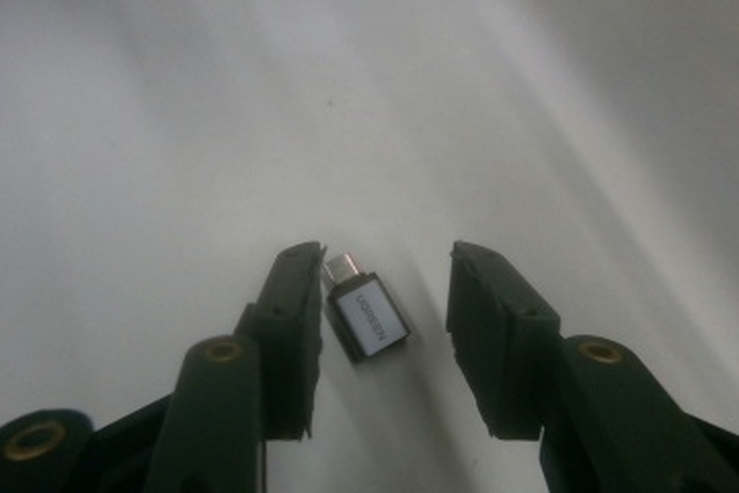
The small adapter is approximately 1.4 centimeters in width.
